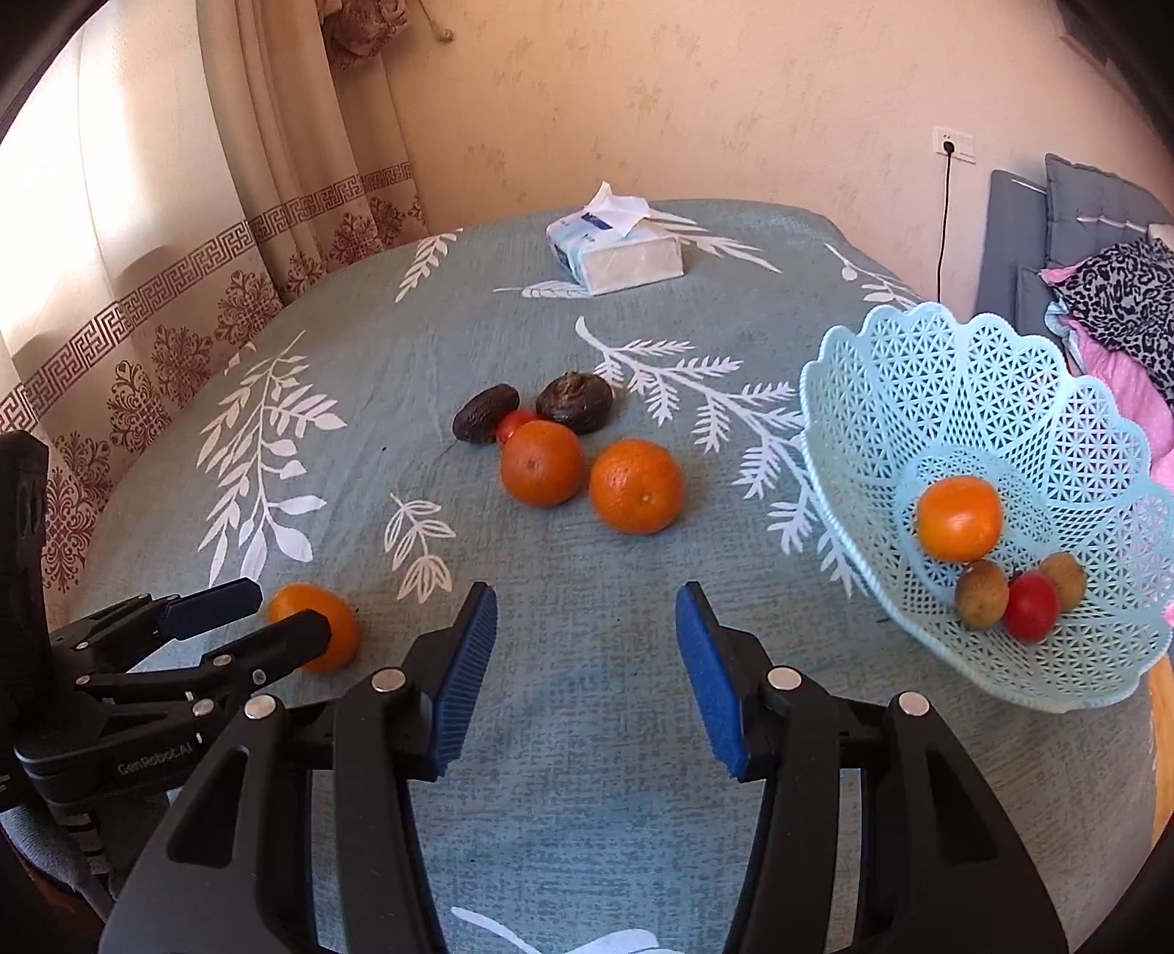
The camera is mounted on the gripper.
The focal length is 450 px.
The light blue lattice basket seen at column 919, row 398 stays where it is. Does the small orange seen at column 637, row 485 need to be moved left or right to reach it? Format: JSON Answer: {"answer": "right"}
Hey, quick question: would the small orange seen at column 637, row 485 be narrow enough for the gripper if the fingers open to 16 mm? Format: JSON Answer: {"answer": false}
